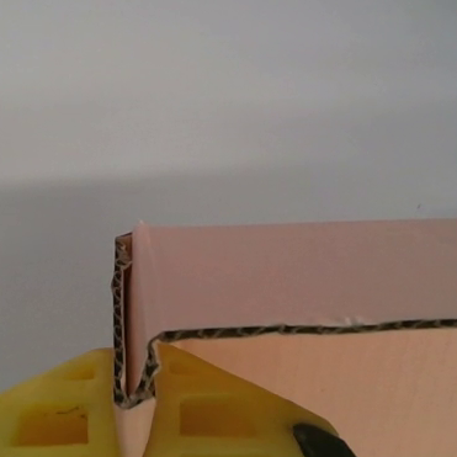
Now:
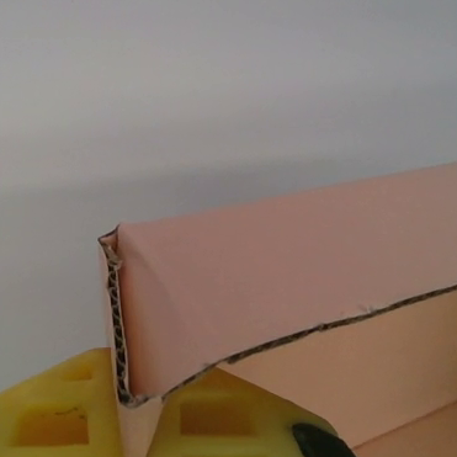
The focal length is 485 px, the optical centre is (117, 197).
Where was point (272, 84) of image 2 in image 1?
[223, 35]
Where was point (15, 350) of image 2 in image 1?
[2, 292]
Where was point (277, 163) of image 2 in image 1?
[235, 110]
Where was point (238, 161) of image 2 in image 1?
[199, 107]
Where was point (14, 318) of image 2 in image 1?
out of view
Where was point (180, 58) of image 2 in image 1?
[134, 3]
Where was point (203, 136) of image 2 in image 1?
[165, 81]
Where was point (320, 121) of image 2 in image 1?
[268, 73]
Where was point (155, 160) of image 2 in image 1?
[122, 103]
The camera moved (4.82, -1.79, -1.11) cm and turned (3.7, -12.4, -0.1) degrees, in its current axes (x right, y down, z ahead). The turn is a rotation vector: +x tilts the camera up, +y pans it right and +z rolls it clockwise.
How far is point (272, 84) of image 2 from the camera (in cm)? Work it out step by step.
In image 1: (223, 35)
Lens distortion: small
Corrected for the turn = (223, 35) rotated by (-3.7, 12.4, 0.1) degrees = (337, 59)
Shift in x = 337 - 272 = 65 px
Pixels from centre = 337 - 117 = 220 px
Depth = (focal length * move right - pixels from centre * move ahead) / shift = (485 * 4.82 - 220 * (-1.11)) / 65 = (2337.7 - (-244.2)) / 65 = 2581.9 / 65 = 39.7 cm
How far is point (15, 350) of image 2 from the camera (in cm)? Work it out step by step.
In image 1: (2, 292)
Lens distortion: small
Corrected for the turn = (2, 292) rotated by (-3.7, 12.4, 0.1) degrees = (108, 322)
Shift in x = 108 - 15 = 93 px
Pixels from centre = 108 - 117 = -9 px
Depth = (focal length * move right - pixels from centre * move ahead) / shift = (485 * 4.82 - (-9) * (-1.11)) / 93 = (2337.7 - 9.99) / 93 = 2327.71 / 93 = 25.0 cm
